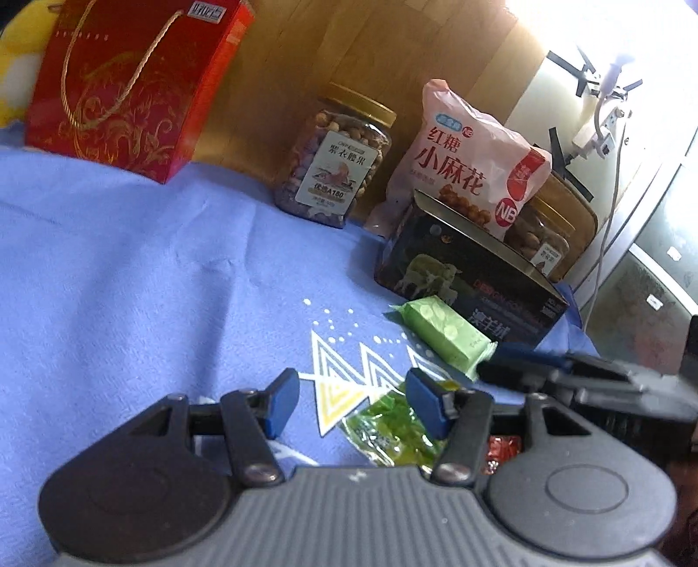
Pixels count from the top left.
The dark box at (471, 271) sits 29.3 cm from the camera.
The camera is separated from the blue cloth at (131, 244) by 17.1 cm.
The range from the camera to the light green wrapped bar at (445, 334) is 25.2 cm.
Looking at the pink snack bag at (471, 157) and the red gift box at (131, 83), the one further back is the pink snack bag.
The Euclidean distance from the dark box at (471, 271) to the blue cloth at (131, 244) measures 28.2 cm.
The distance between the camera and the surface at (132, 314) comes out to 13.8 cm.
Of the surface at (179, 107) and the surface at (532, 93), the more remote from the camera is the surface at (532, 93).
